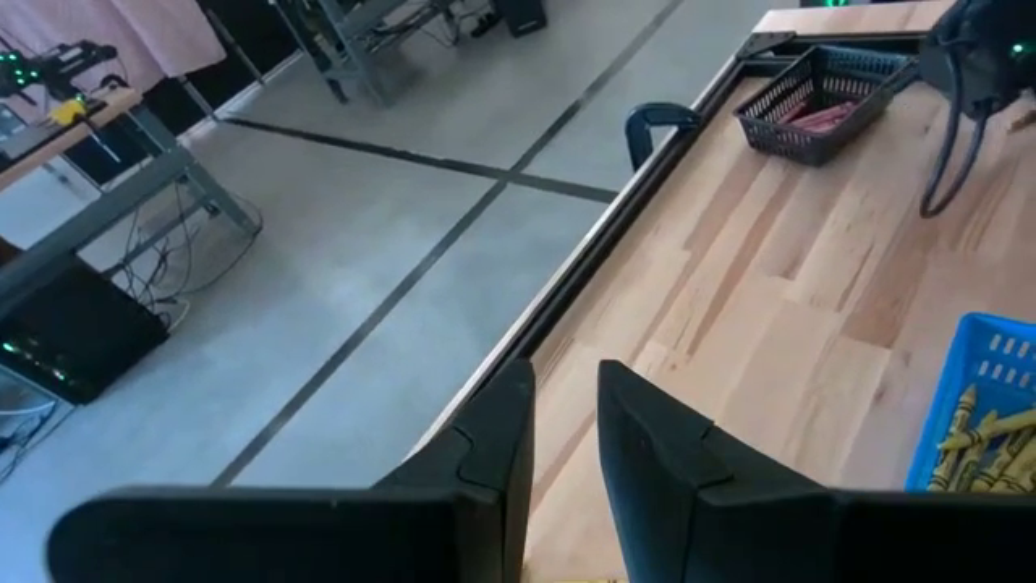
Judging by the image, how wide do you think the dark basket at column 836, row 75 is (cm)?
about 16.0 centimetres
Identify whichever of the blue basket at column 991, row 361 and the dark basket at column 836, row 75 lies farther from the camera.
the dark basket
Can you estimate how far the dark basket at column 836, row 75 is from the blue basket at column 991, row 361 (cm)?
about 40.8 centimetres
